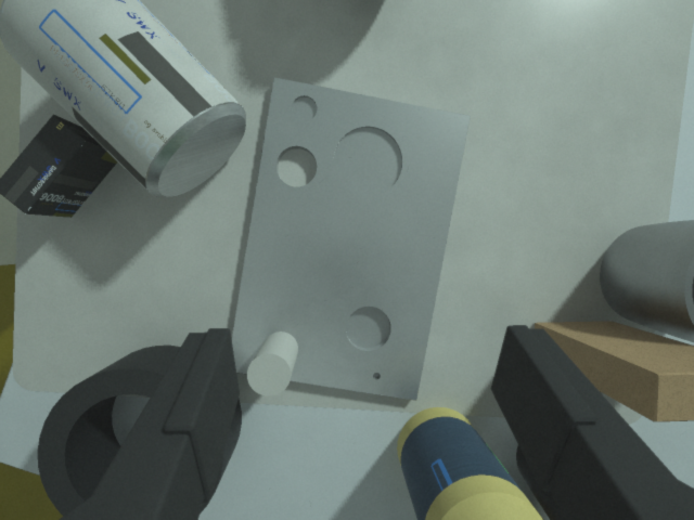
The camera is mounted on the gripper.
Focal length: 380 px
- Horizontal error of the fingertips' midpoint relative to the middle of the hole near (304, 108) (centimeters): 12.1 cm
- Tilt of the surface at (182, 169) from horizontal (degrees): 90 deg
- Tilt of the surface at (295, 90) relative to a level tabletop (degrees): 1 deg
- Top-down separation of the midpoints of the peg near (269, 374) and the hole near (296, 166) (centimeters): 12.6 cm
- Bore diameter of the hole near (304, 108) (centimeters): 1.7 cm
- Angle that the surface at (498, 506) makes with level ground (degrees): 57 deg
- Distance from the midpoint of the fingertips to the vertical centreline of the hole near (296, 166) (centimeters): 8.6 cm
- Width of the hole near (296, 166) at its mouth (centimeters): 2.7 cm
